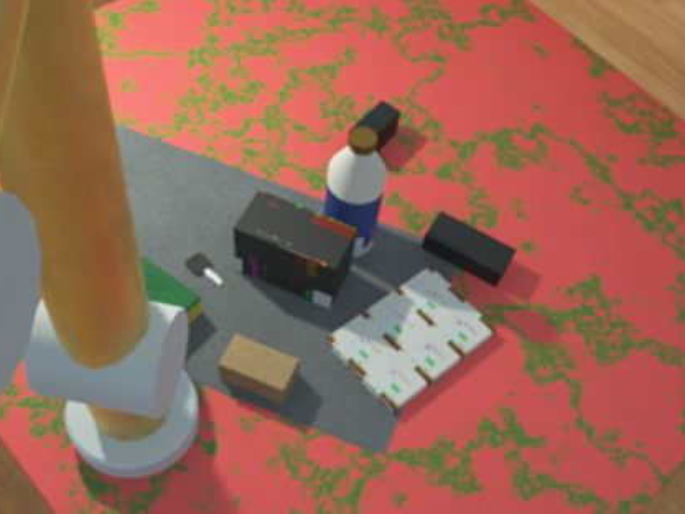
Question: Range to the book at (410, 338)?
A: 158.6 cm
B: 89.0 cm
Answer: B: 89.0 cm

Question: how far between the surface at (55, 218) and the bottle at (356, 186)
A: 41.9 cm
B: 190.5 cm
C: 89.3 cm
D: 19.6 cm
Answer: A: 41.9 cm

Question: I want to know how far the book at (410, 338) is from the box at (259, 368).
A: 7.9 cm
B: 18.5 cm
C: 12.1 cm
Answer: B: 18.5 cm

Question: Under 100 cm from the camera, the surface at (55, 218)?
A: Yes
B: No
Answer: A: Yes

